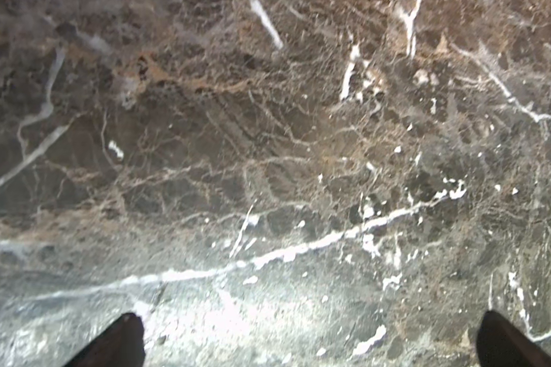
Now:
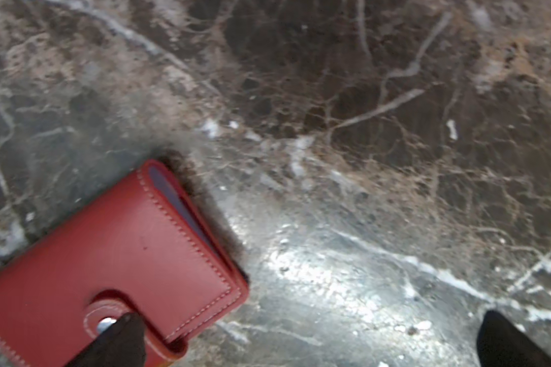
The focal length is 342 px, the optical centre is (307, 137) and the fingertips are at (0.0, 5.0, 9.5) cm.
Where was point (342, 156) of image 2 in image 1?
[3, 222]
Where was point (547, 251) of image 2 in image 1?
[247, 209]
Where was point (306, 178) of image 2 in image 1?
out of view
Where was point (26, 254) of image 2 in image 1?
out of view
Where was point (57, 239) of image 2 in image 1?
out of view
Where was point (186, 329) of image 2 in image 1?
out of view
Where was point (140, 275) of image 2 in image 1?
out of view
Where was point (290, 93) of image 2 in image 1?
out of view
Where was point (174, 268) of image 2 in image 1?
out of view
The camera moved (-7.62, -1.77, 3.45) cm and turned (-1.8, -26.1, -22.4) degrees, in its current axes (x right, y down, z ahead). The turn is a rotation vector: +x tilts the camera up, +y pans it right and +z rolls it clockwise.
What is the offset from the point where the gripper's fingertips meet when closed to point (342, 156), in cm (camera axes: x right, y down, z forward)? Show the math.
Match in image 1: (3, 222)
Lens distortion: small
Corrected for the turn = (3, 222) rotated by (1.8, 26.1, 22.4) degrees = (205, 125)
Disparity in x = 205 - 342 = -137 px
Pixels from centre = 205 - 307 = -102 px
Depth = (focal length * move right - pixels from centre * move ahead) / disparity = (342 * (-7.62) - (-102) * 3.45) / (-137) = (-2606.04 - (-351.9)) / (-137) = -2254.14 / (-137) = 16.5 cm
Right of the camera = (x - centre x) * depth / focal length = (342 - 307) * 16.5 / 342 = 1.7 cm
Down from the camera = (y - centre y) * depth / focal length = (156 - 137) * 16.5 / 342 = 0.9 cm
From the fingertips = (right, down, depth) - fingertips = (1.7, 0.9, 16.5) - (0.0, 5.0, 9.5) = (1.7, -4.1, 7.0) cm
Between the fingers? no
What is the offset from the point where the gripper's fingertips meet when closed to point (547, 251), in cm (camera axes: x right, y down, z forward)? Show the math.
Match in image 1: (247, 209)
Lens distortion: small
Corrected for the turn = (247, 209) rotated by (1.8, 26.1, 22.4) degrees = (380, 201)
Disparity in x = 380 - 547 = -167 px
Pixels from centre = 380 - 307 = 73 px
Depth = (focal length * move right - pixels from centre * move ahead) / disparity = (342 * (-7.62) - 73 * 3.45) / (-167) = (-2606.04 - 251.85) / (-167) = -2857.89 / (-167) = 17.1 cm
Right of the camera: about 12.0 cm
Down from the camera: about 5.4 cm
From the fingertips = (right, down, depth) - fingertips = (12.0, 5.4, 17.1) - (0.0, 5.0, 9.5) = (12.0, 0.4, 7.6) cm
Between the fingers? no
